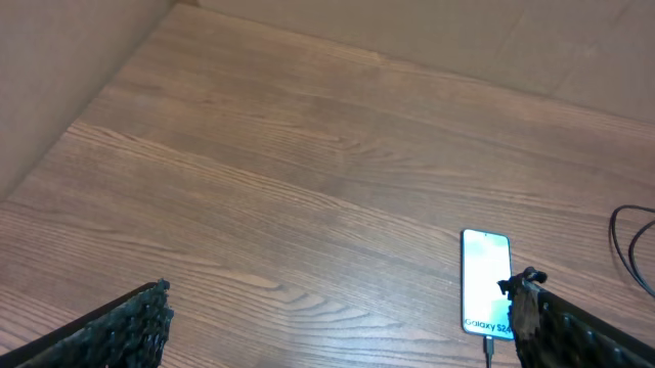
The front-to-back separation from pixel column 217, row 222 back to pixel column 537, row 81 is 16 cm.
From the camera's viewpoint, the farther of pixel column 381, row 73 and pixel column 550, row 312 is pixel column 381, row 73.
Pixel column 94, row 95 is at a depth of 63 cm.
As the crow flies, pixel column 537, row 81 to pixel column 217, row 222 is 69 cm.
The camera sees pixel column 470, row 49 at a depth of 67 cm.
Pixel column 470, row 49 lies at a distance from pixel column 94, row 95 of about 75 cm.
